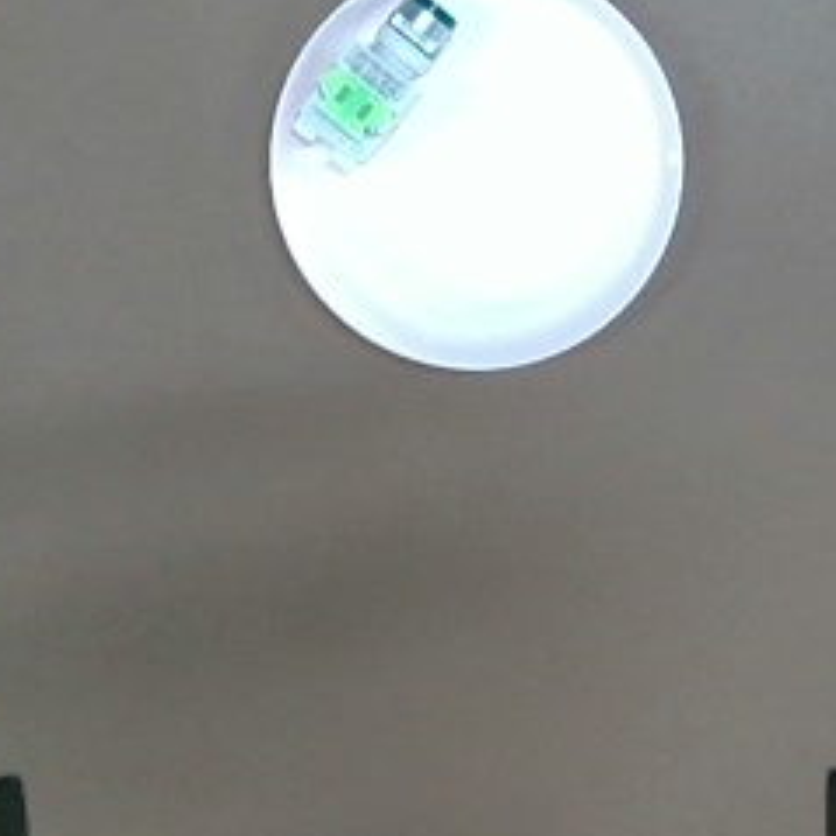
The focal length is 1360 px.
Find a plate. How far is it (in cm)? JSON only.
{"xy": [505, 222], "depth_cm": 62.0}
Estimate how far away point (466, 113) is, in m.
0.616
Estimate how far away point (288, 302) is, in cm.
63.0
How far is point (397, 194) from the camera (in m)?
0.620
